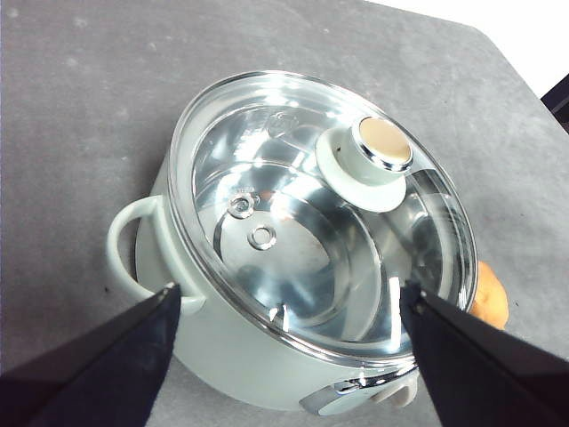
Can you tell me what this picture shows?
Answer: A pale pot covered with a clear, metal-rimmed lid sits on a dark grey surface, with two blurry dark shapes at the bottom edge and part of an orange object behind it.
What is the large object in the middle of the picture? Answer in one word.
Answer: Pot
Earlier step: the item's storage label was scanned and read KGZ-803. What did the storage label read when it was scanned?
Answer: KGZ-803
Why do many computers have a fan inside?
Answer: The fan moves air through the computer to keep its parts from overheating.
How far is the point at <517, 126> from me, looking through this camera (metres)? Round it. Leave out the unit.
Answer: 0.82
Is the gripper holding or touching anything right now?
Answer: No, it doesn't appear to be holding anything.
